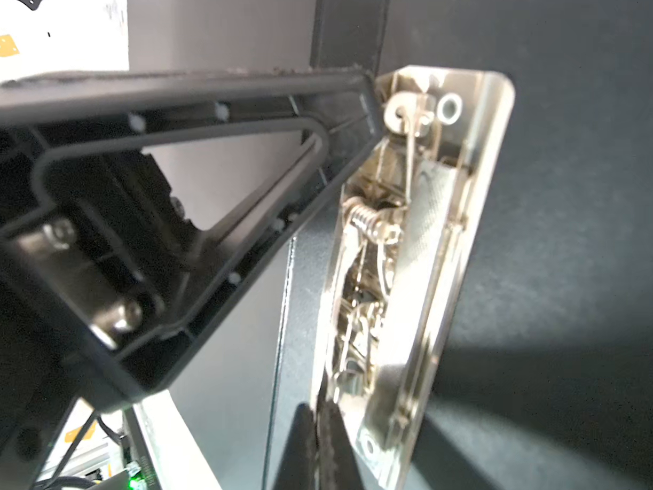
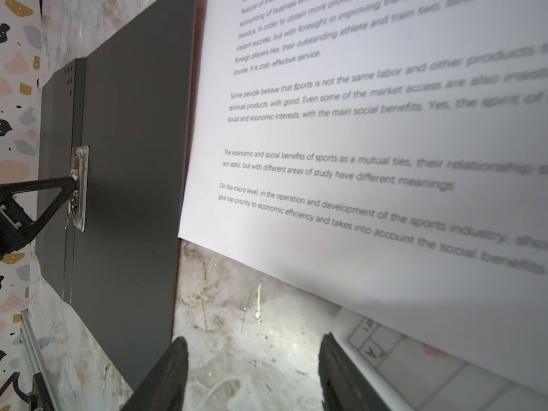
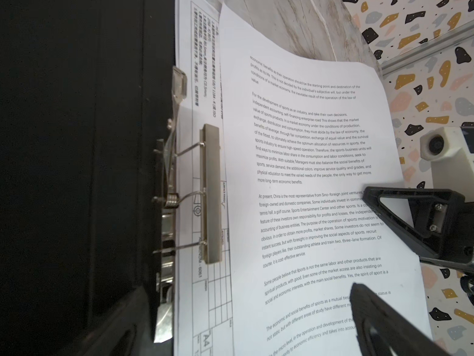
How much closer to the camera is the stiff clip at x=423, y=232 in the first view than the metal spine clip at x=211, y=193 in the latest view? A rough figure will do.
3 centimeters
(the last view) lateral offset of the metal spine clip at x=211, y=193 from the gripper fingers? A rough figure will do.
2 centimeters to the left
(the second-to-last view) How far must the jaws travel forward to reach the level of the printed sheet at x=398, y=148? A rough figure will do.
approximately 3 centimeters
